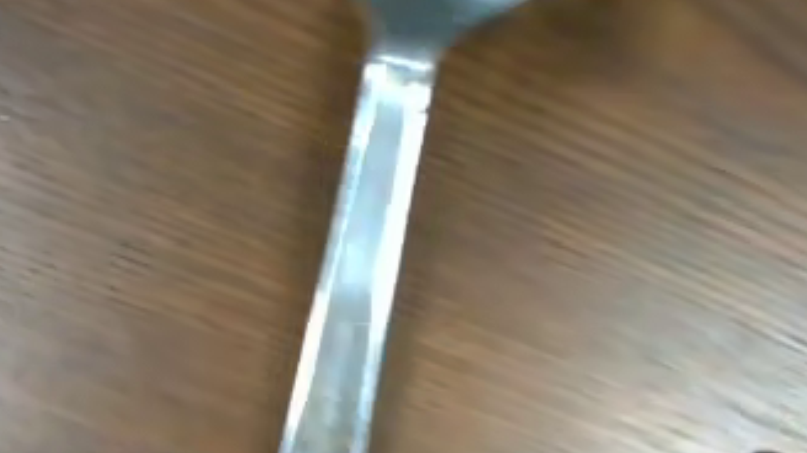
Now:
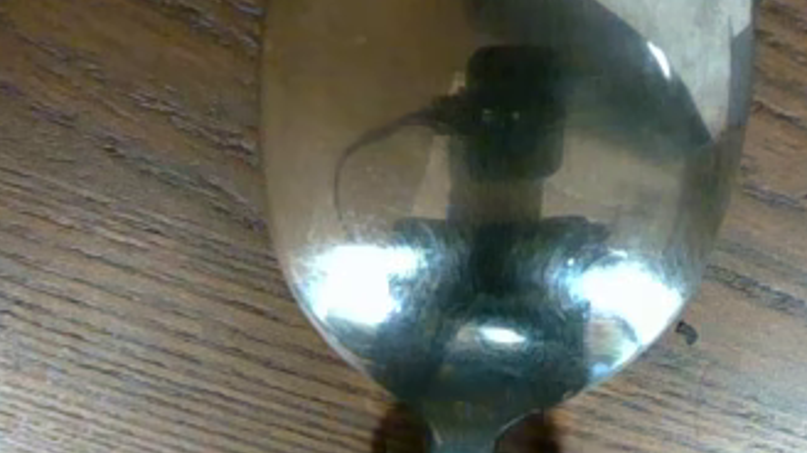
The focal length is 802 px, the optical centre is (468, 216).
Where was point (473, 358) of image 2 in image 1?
out of view
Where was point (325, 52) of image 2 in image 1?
out of view
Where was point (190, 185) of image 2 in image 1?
out of view
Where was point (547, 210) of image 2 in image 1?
out of view
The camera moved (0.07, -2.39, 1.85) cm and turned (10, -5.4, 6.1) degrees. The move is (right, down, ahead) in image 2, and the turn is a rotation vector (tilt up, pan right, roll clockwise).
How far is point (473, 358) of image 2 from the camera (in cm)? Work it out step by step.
In image 1: out of view, so can't triangulate
Depth ~ 7.8 cm
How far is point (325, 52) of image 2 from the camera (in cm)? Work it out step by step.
In image 1: out of view, so can't triangulate
Depth ~ 7.1 cm
